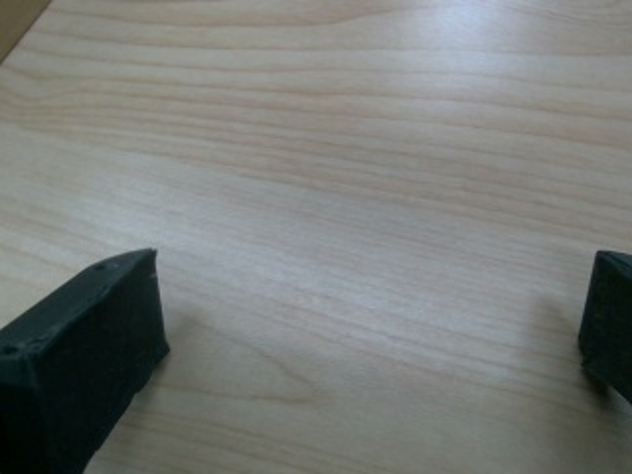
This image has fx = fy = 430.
> camera to the spot at pixel (194, 301) distance pls
1. 10.3 centimeters 2. 1.0 centimeters 3. 2.2 centimeters 4. 4.7 centimeters
1. 10.3 centimeters
> Distance of the spot at pixel (162, 83) from camera < 20 centimeters?
1. No 2. Yes
2. Yes
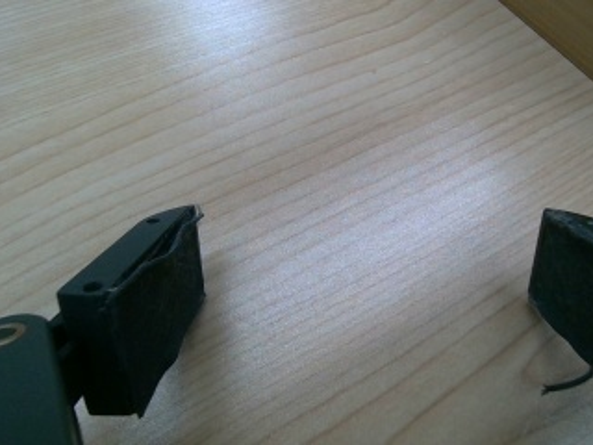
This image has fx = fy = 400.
> camera to the spot at pixel (419, 50) distance pls
1. 7.6 centimeters 2. 14.0 centimeters
2. 14.0 centimeters
> Distance of the spot at pixel (458, 366) from camera < 20 centimeters?
1. No 2. Yes
2. Yes
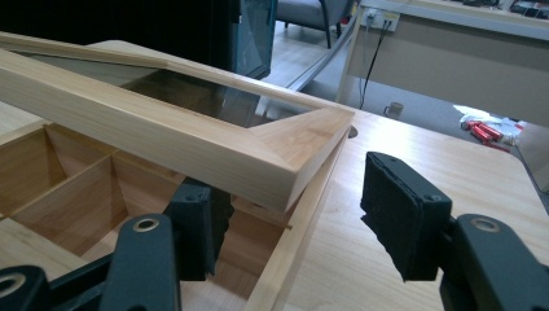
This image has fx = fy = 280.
> camera to the spot at pixel (526, 68) distance pls
1. 68.2 centimeters 2. 123.1 centimeters
2. 123.1 centimeters
> Distance of the spot at pixel (302, 58) from camera < 140 centimeters?
1. Yes 2. No
2. No
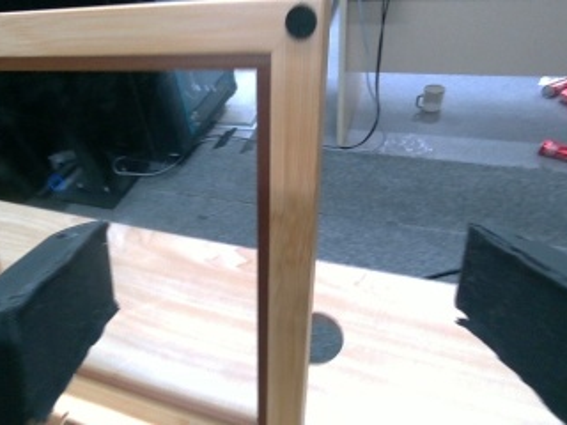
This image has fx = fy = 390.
> camera to the spot at pixel (357, 64) distance pls
1. 141.0 centimeters 2. 68.8 centimeters
1. 141.0 centimeters
> Distance of the spot at pixel (535, 126) from camera < 100 centimeters?
1. No 2. Yes
1. No
